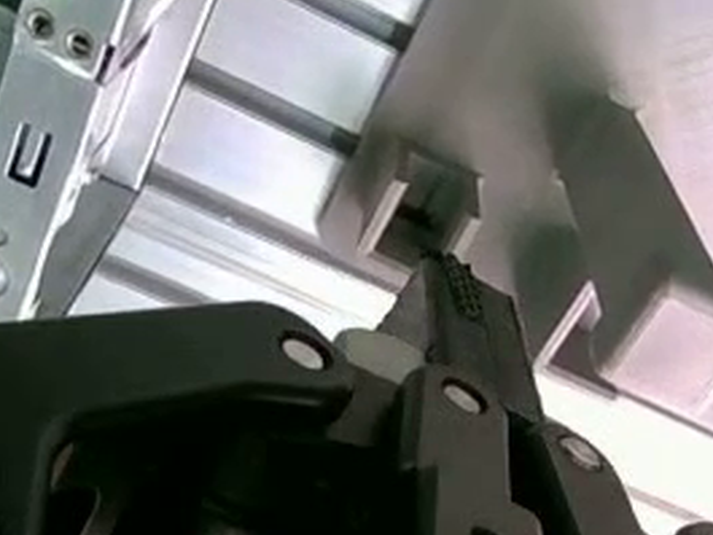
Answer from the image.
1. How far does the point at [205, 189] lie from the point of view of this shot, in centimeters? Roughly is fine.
I'd say 38 cm.
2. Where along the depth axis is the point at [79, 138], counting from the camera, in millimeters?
Roughly 191 mm from the viewpoint.
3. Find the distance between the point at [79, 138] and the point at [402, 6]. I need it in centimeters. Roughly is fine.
Straight line: 18 cm.
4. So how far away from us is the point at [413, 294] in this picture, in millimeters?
Looks like 165 mm.
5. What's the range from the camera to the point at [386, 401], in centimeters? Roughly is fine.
Maybe 12 cm.
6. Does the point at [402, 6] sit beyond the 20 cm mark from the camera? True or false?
True.
